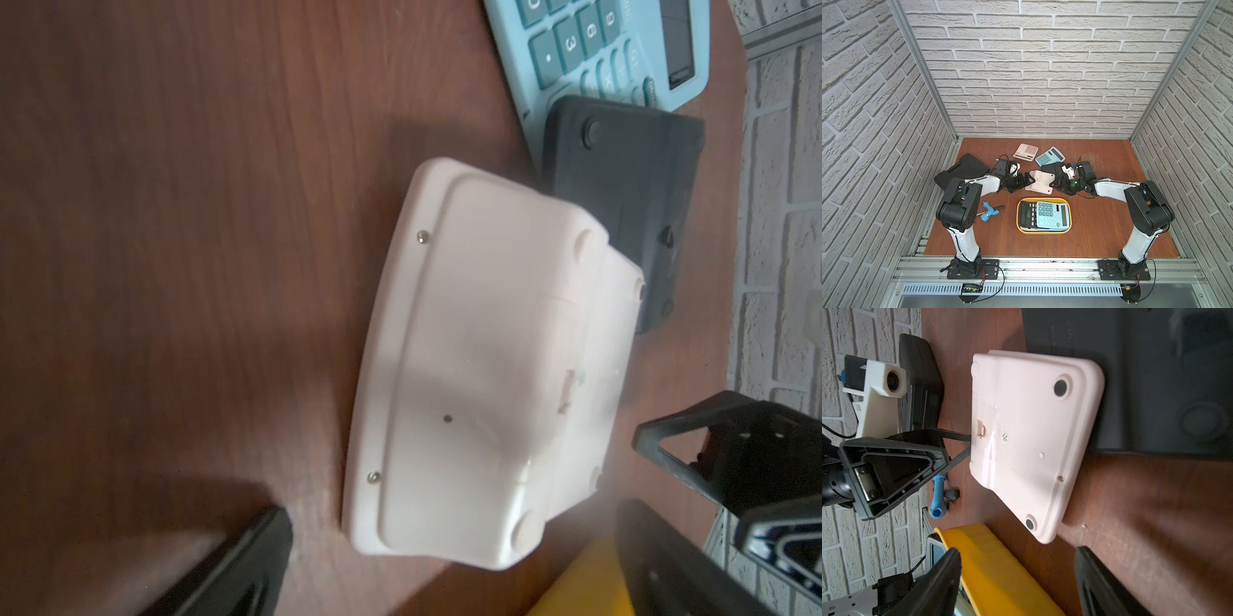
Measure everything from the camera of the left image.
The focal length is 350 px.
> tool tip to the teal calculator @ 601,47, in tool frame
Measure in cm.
right by 6.9 centimetres / up by 12.1 centimetres / forward by 13.7 centimetres
